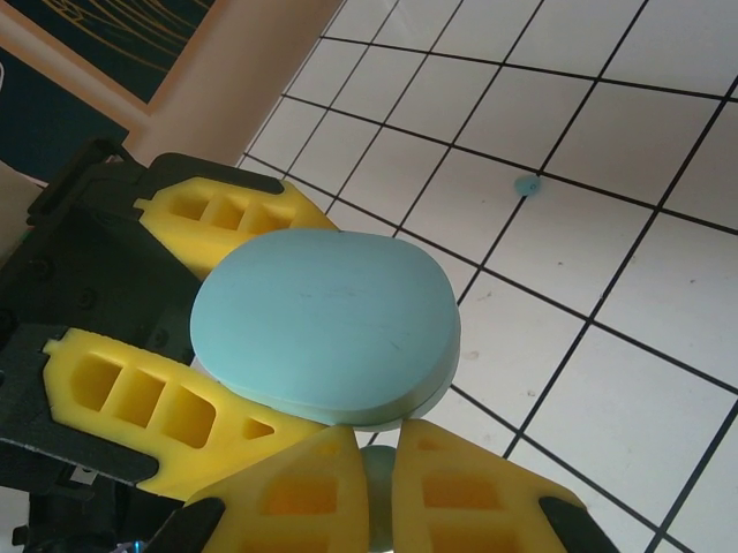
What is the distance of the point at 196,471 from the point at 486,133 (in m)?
0.429

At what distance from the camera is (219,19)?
24.58 inches

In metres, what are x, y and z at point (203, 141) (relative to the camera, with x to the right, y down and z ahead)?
(-0.245, -0.208, 0.672)

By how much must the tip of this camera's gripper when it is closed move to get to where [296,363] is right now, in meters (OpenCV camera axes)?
(-0.016, -0.019, -0.006)

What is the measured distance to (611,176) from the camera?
0.370 m

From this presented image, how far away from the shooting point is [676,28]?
1.259 feet

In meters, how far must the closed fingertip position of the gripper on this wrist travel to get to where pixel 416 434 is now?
0.014

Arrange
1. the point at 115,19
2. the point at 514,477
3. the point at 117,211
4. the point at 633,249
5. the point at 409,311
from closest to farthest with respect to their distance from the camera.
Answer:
the point at 514,477 → the point at 409,311 → the point at 117,211 → the point at 633,249 → the point at 115,19

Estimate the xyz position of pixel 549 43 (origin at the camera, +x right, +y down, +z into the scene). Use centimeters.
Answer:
(17.8, -23.4, 44.4)

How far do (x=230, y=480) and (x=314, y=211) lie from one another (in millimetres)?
75

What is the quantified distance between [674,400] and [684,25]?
0.312 m

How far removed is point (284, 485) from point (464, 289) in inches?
13.67

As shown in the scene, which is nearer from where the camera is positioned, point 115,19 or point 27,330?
point 27,330

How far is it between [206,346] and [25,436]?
0.040m

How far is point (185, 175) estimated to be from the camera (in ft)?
0.417

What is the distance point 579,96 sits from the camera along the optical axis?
0.409m

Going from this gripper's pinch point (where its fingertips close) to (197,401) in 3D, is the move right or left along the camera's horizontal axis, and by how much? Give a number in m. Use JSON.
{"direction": "left", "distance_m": 0.039}

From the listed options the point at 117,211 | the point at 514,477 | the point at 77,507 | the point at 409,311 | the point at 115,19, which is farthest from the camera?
the point at 115,19

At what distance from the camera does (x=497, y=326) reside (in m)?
0.376

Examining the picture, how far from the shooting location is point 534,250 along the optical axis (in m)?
0.382

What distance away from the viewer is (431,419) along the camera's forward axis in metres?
0.378

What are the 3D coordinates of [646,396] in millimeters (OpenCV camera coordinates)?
(189, 79, 307)

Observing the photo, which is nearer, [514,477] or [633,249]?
[514,477]

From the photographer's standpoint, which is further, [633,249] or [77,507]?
[77,507]

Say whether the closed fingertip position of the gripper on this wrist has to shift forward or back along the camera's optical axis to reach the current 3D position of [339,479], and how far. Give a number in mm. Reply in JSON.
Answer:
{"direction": "back", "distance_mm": 24}

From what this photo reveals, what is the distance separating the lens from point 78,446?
9.0 cm
